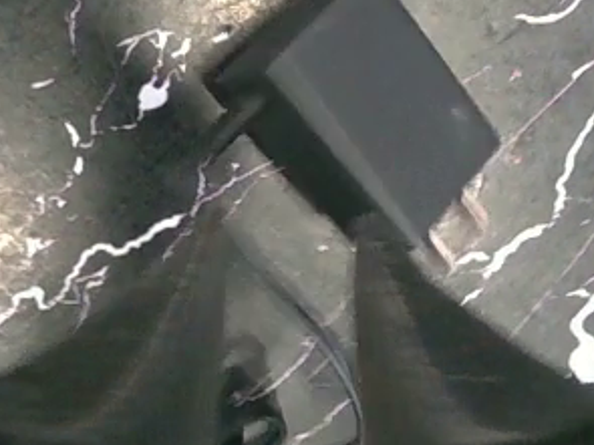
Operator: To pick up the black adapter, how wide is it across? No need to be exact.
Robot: 0.06 m.
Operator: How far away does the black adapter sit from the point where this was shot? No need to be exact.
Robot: 0.18 m.
